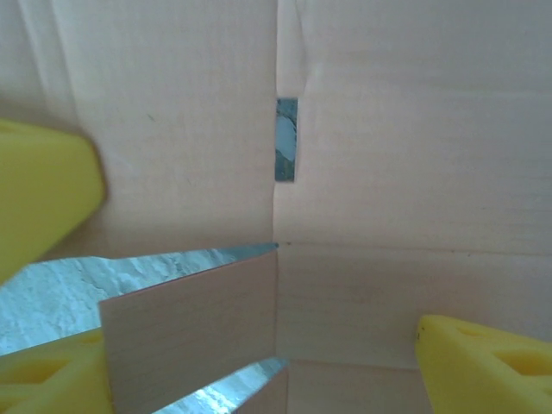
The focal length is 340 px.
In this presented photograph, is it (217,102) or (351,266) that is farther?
(351,266)

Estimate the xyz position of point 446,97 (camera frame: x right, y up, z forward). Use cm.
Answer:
(3.6, 2.4, 7.1)

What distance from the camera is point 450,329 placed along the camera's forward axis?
0.080m

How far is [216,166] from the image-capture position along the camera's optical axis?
0.238ft

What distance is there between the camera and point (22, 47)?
6.1 cm

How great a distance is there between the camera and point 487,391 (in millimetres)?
64

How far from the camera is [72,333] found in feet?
0.520

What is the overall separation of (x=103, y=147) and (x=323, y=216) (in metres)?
0.051

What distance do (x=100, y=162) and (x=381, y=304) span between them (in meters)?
0.077

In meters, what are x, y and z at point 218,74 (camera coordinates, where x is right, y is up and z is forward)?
(-0.011, 0.026, 0.065)

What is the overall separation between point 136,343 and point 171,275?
0.256ft

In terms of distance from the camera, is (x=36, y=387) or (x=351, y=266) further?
(x=351, y=266)

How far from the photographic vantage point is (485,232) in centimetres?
8.2

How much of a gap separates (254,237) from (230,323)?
0.024 metres

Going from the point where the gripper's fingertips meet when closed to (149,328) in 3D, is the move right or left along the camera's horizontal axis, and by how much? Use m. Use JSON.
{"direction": "left", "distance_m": 0.030}

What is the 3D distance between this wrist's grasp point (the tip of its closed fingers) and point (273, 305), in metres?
0.008

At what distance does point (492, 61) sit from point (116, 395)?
110 millimetres

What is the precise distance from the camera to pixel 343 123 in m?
0.074

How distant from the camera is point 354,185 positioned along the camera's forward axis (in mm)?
79

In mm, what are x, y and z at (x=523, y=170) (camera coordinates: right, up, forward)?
(56, 8, 76)

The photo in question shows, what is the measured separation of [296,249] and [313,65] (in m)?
0.044

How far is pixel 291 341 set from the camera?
0.321ft

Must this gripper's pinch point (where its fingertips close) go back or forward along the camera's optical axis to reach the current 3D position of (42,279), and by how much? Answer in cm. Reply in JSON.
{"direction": "forward", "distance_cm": 7.6}

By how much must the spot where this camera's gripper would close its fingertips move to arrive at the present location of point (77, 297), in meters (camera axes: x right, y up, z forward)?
(-0.098, -0.008, 0.069)
